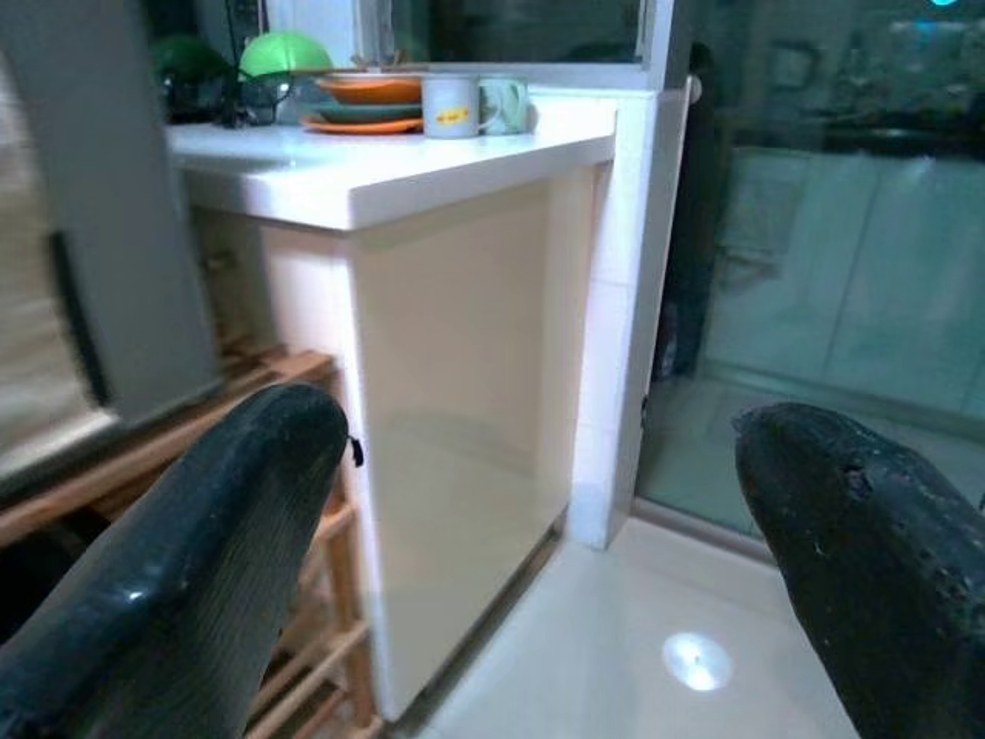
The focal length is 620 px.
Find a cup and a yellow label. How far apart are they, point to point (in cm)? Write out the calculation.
Cup: at (504, 96), depth ≈ 85.9 cm
Yellow label: at (450, 116), depth ≈ 84.3 cm
Offset across the image ≈ 8.1 cm
Depth offset = 85.9 - 84.3 = 1.6 cm
Total distance = √(offset across the image² + depth offset²) = √(8.1² + 1.6²) = 8.3 cm
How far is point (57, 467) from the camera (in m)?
0.427
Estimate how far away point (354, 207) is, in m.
0.521
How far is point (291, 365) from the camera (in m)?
0.591
